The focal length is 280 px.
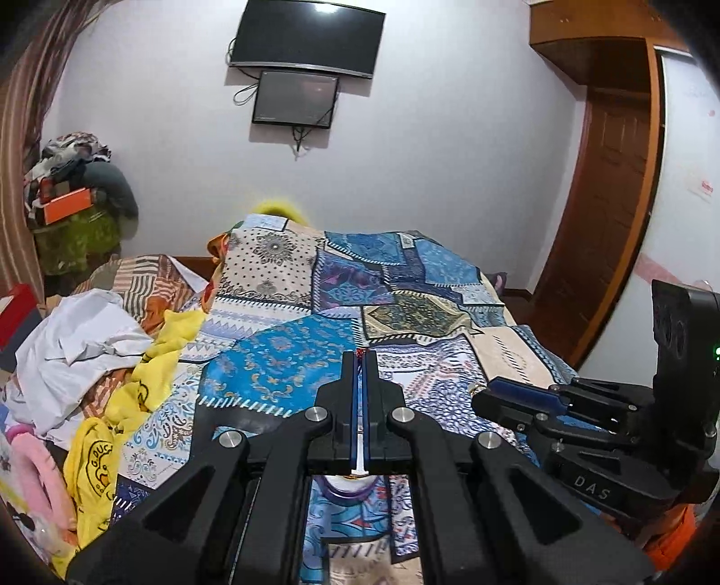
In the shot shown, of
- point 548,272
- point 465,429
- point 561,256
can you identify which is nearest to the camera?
point 465,429

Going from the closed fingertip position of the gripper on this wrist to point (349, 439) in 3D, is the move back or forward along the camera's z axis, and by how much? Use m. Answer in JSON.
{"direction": "back", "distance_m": 0.058}

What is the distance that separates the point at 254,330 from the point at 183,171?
4.015 ft

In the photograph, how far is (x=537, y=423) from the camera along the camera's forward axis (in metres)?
0.113

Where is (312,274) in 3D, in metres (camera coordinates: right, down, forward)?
(-0.119, -0.038, 0.675)

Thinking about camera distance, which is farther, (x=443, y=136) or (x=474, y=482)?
(x=443, y=136)

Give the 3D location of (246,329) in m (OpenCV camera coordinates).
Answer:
(-0.231, 0.078, 0.520)

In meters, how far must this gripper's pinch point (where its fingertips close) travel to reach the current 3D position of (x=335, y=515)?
0.194

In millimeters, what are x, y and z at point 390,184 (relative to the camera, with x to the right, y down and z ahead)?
(169, -603, 1497)

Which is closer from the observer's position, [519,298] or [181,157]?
[181,157]

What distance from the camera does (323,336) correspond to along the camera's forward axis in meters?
0.458

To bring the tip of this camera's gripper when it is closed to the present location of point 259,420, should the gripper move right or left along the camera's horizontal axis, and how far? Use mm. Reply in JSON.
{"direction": "left", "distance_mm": 114}

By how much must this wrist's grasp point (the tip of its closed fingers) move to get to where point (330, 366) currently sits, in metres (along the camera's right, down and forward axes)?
(-0.043, 0.071, 0.244)

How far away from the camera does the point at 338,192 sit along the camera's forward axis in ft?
4.791

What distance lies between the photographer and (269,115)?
1097mm

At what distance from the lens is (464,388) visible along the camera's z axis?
12.79 inches

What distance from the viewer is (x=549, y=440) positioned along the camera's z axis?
9.8 cm

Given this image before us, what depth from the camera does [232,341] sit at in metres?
0.482

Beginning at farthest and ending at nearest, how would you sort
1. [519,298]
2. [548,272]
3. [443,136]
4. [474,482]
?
[519,298] > [548,272] > [443,136] > [474,482]

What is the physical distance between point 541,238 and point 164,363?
249.9cm

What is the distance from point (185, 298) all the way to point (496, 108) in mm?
1973

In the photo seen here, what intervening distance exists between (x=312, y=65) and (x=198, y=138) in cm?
69.5

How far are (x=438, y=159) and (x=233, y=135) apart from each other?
1158 millimetres

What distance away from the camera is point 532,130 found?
144.9 cm

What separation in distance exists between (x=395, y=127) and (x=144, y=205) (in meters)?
1.506

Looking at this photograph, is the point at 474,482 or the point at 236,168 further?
the point at 236,168

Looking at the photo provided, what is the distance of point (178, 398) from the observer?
265 millimetres
